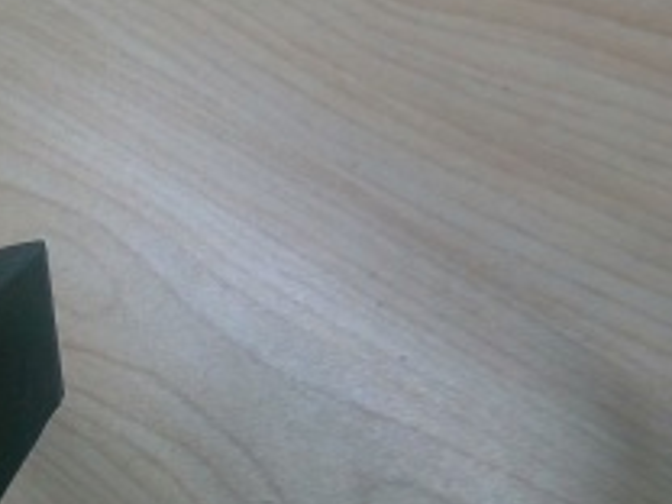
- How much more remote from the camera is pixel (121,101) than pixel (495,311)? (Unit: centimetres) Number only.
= 2.2
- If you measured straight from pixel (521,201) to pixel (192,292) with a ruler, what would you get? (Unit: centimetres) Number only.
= 5.5
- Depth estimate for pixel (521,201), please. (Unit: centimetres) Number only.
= 11.6
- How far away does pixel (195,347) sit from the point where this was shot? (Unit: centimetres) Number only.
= 10.5
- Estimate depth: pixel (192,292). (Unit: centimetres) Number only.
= 11.0
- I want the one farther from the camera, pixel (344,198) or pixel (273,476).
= pixel (344,198)
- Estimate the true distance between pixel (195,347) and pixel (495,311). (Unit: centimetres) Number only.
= 4.5
